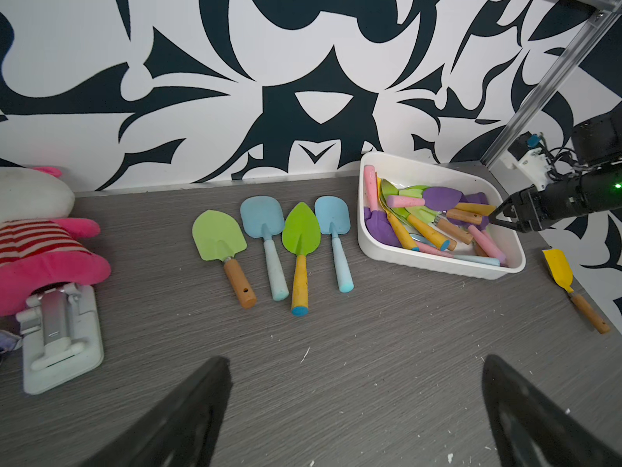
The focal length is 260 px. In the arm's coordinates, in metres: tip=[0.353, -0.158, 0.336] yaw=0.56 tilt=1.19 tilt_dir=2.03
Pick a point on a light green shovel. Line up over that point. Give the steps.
Light green shovel: pixel (218, 239)
Going straight down, the gripper lands at: (286, 438)
Gap right in the image ≈ -0.157 m
Gap up in the image ≈ 0.253 m
Image right, in the arm's axes = (cos(yaw), sin(yaw)) = (cos(0.56), sin(0.56)) = (0.847, 0.531)
Image up, in the arm's axes = (-sin(yaw), cos(yaw)) = (-0.531, 0.847)
Move = gap right × image right + gap up × image up = -0.157 × (0.847, 0.531) + 0.253 × (-0.531, 0.847) = (-0.267, 0.131) m
New position = tip + move = (0.353, -0.158) + (-0.267, 0.131) = (0.086, -0.027) m
Distance to move = √((-0.267)² + 0.131²) = 0.297 m
Lined up before moving (within 0.02 m)? 0.297 ≥ 0.02, so no
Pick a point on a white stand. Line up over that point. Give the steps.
White stand: pixel (62, 336)
Going straight down, the gripper lands at: (286, 438)
Gap right in the image ≈ -0.277 m
Gap up in the image ≈ 0.084 m
Image right, in the arm's axes = (cos(yaw), sin(yaw)) = (cos(0.56), sin(0.56)) = (0.847, 0.531)
Image up, in the arm's axes = (-sin(yaw), cos(yaw)) = (-0.531, 0.847)
Move = gap right × image right + gap up × image up = -0.277 × (0.847, 0.531) + 0.084 × (-0.531, 0.847) = (-0.279, -0.076) m
New position = tip + move = (0.353, -0.158) + (-0.279, -0.076) = (0.074, -0.234) m
Distance to move = √((-0.279)² + (-0.076)²) = 0.289 m
Lined up before moving (within 0.02 m)? 0.289 ≥ 0.02, so no
